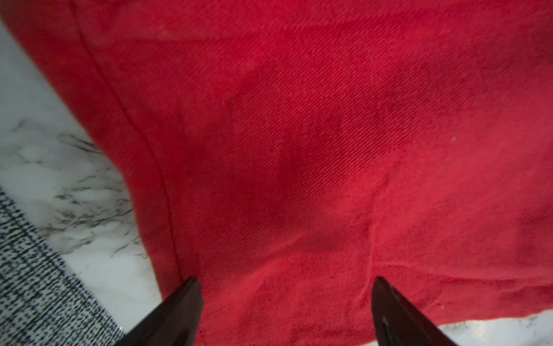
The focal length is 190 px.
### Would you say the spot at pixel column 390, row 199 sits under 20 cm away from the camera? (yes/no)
yes

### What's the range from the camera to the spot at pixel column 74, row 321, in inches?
6.3 in

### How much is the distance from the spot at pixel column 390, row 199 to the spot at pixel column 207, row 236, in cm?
9.5 cm

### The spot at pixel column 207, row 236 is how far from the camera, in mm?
97 mm

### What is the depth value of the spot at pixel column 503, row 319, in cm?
16.7 cm

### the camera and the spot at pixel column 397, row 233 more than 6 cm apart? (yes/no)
yes

